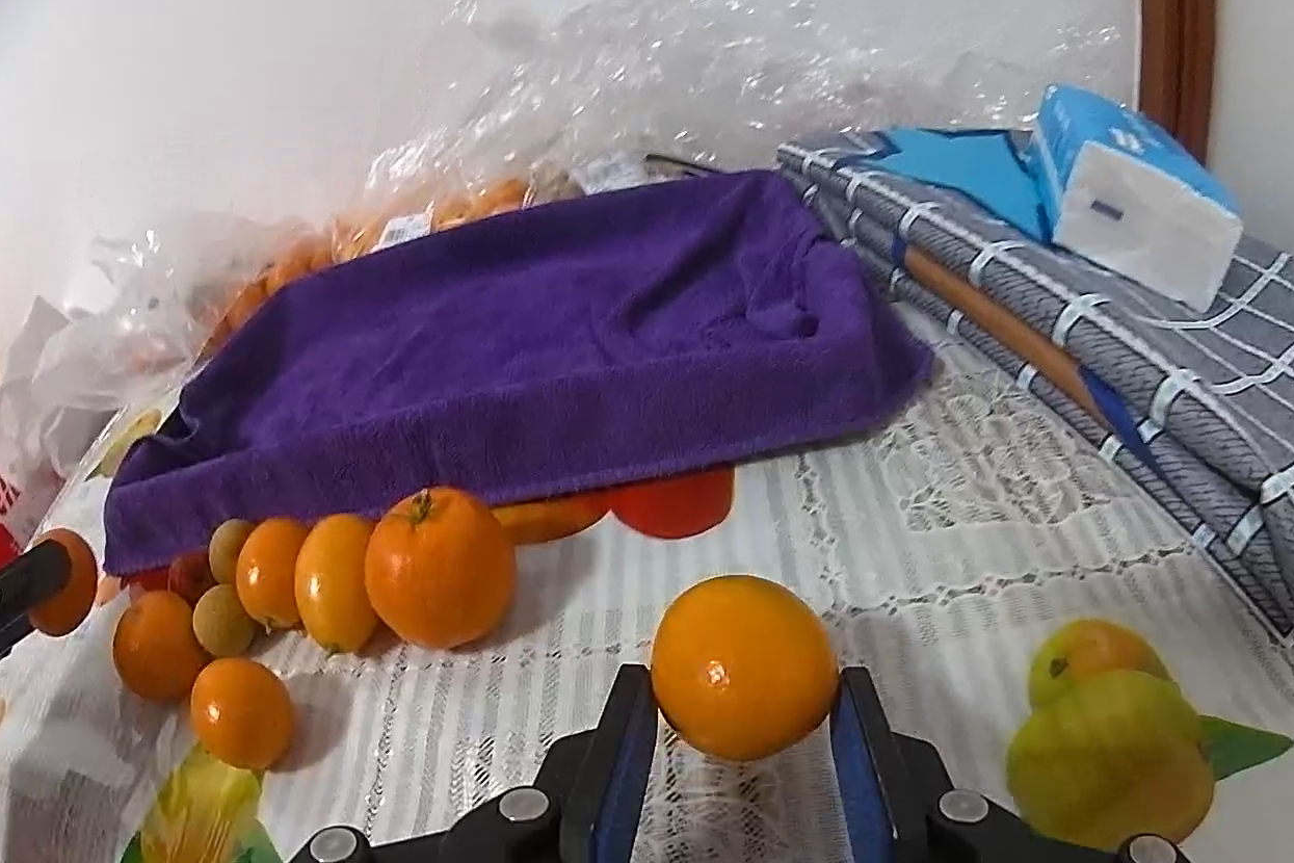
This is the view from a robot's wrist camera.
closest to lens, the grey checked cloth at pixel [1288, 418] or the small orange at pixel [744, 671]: small orange
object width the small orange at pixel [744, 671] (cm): 3.2
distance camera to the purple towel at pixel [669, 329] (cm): 25.2
